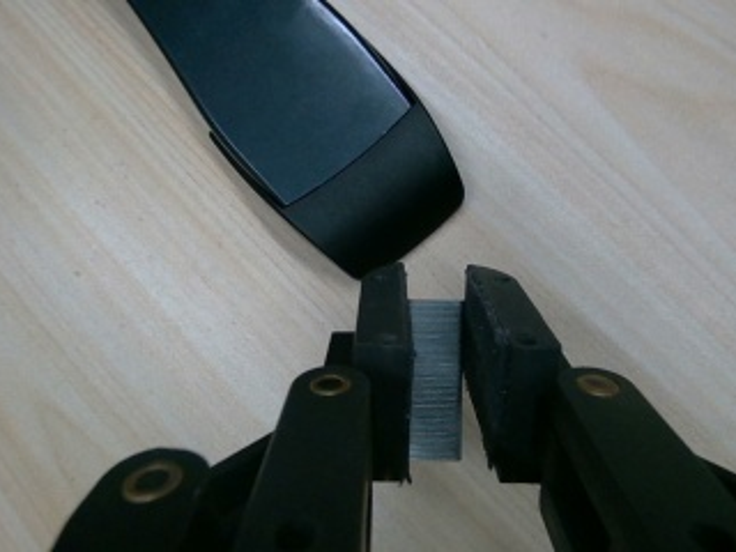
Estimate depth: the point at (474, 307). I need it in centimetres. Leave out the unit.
9.1
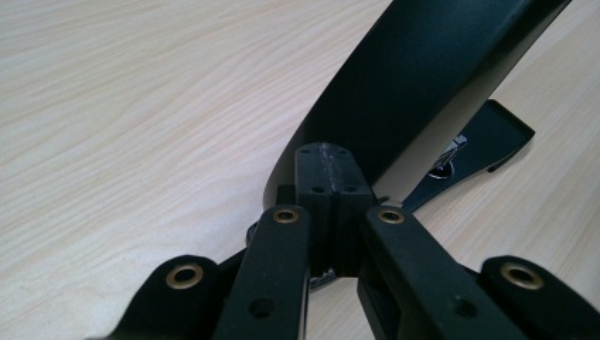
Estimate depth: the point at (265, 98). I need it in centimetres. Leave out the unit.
25.6
